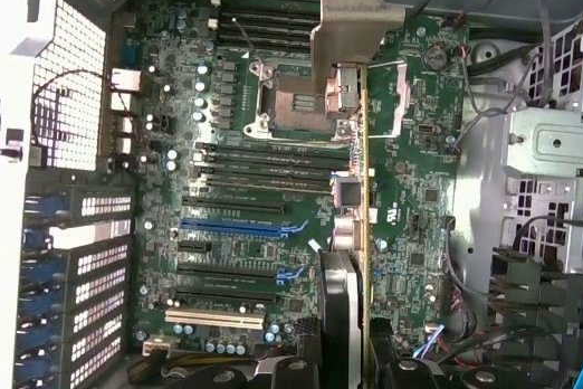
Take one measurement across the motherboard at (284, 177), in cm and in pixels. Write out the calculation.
True size ≈ 28.4 cm
Edge pixels: (138, 169), (452, 188)
Apparent size = √((452 - 138)² + (188 - 169)²) = 315 px
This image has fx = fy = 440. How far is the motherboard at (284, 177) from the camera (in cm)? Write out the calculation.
Depth = focal length × true size / apparent size = 440 × 28.4 / 315 = 39.7 cm
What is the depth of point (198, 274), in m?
0.395
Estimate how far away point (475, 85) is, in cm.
41.8
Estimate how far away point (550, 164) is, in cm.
32.1
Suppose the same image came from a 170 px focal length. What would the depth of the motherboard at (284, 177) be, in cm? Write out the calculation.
Depth = focal length × true size / apparent size = 170 × 28.4 / 315 = 15.3 cm
